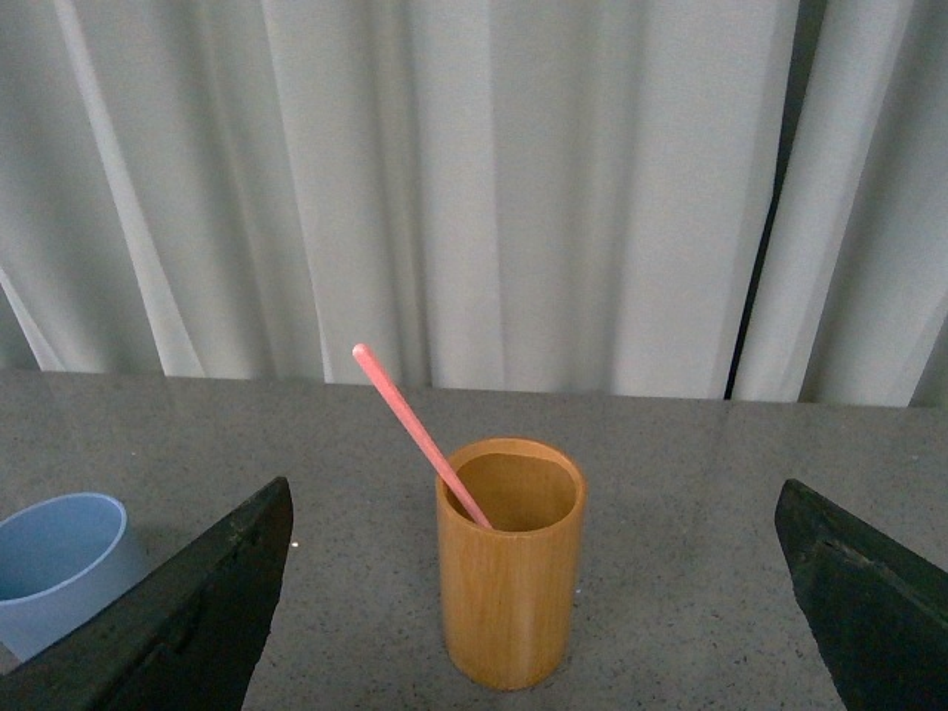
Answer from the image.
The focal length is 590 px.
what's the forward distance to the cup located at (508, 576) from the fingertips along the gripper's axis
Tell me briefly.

13 centimeters more.

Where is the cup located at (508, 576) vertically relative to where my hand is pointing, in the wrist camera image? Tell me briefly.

Moving 18 centimeters down aligns it.

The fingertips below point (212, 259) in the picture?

Yes.

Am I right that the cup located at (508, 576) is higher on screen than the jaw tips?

No.

